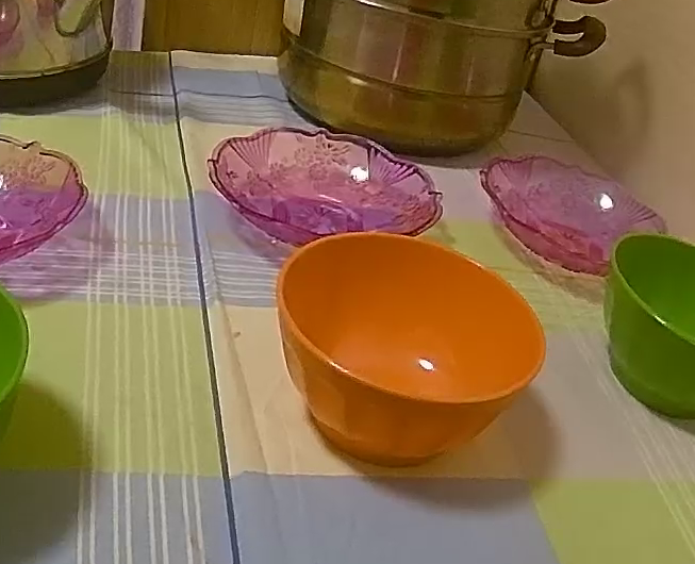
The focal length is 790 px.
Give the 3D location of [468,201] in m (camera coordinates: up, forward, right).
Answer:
(0.075, 0.727, 0.112)

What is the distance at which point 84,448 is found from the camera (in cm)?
39.8

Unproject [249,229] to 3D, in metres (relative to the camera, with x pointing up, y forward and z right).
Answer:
(0.041, 0.612, -0.074)

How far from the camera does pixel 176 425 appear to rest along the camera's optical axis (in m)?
0.428

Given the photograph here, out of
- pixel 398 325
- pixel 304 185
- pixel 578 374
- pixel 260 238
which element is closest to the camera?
pixel 398 325

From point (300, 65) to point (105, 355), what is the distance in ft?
1.362

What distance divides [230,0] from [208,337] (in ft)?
1.770

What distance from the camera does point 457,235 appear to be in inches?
26.37

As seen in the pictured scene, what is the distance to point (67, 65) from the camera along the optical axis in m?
0.721

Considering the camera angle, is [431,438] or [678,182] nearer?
[431,438]

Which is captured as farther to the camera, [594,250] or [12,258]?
[594,250]

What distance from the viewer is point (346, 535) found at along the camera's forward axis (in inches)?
15.32

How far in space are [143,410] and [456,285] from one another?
0.200 m

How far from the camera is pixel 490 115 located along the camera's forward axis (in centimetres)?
77.0

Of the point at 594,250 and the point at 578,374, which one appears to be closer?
the point at 578,374

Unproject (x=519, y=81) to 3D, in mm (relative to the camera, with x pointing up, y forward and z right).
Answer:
(203, 769, 174)

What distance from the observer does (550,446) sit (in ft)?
1.564

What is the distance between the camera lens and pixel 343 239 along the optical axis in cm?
47.4

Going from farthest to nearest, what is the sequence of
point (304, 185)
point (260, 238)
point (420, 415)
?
point (304, 185) → point (260, 238) → point (420, 415)

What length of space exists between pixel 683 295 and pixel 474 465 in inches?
10.20

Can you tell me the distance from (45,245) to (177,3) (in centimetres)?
45.2

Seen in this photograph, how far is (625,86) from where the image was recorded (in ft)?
2.785

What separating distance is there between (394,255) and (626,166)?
0.472m
